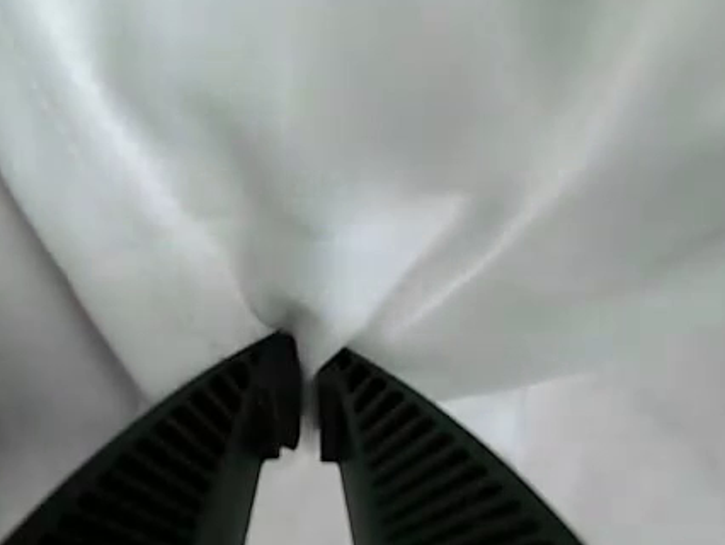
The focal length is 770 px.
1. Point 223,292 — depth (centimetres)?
11.8 cm
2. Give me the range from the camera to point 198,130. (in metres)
0.108 m
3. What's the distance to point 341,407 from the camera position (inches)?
4.2 in
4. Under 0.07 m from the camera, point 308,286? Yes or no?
No
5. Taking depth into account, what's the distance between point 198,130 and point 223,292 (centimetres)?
2.5 cm
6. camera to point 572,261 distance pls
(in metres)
0.119 m
